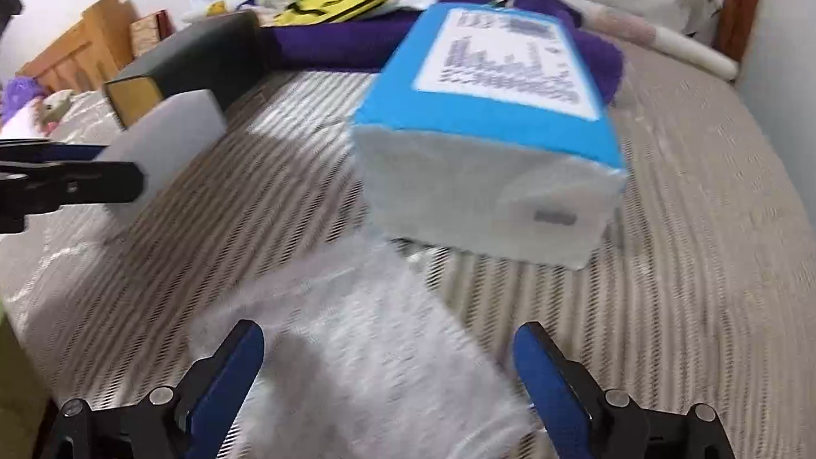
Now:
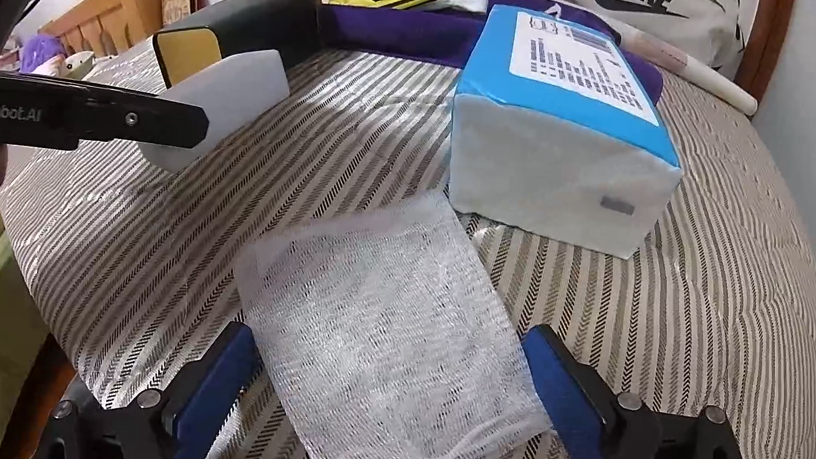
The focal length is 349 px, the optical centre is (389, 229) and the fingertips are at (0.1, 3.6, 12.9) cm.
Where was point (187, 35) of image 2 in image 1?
[130, 84]
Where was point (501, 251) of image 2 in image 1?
[433, 277]
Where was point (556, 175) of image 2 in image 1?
[479, 193]
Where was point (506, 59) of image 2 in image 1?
[413, 73]
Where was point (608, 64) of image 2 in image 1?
[546, 53]
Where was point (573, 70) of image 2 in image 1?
[496, 70]
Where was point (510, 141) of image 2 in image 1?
[420, 165]
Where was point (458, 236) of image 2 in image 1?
[400, 264]
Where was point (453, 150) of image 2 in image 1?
[365, 180]
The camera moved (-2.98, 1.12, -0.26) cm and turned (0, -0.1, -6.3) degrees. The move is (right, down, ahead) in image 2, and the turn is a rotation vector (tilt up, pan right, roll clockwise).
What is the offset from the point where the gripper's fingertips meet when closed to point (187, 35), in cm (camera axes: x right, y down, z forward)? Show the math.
Match in image 1: (130, 84)
Lens distortion: too large to triangulate
Estimated depth ≈ 17.5 cm
Right of the camera ≈ -13.3 cm
Down from the camera ≈ -12.7 cm
From the fingertips = (right, down, depth) - fingertips = (-13.3, -12.7, 17.5) - (0.1, 3.6, 12.9) = (-13.4, -16.3, 4.6) cm
Between the fingers? no
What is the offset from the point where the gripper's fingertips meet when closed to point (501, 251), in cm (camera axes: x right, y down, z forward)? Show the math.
Match in image 1: (433, 277)
Lens distortion: small
Corrected for the turn = (433, 277) rotated by (0, 0.1, 6.3) degrees = (428, 282)
Parallax in x = 428 - 501 = -73 px
Pixels from centre = 428 - 389 = 39 px
Depth = (focal length * move right - pixels from centre * move ahead) / parallax = (349 * (-2.98) - 39 * (-0.26)) / (-73) = (-1040.02 - (-10.14)) / (-73) = -1029.88 / (-73) = 14.1 cm
Right of the camera ≈ 4.7 cm
Down from the camera ≈ 1.0 cm
From the fingertips = (right, down, depth) - fingertips = (4.7, 1.0, 14.1) - (0.1, 3.6, 12.9) = (4.6, -2.6, 1.2) cm
Between the fingers? no
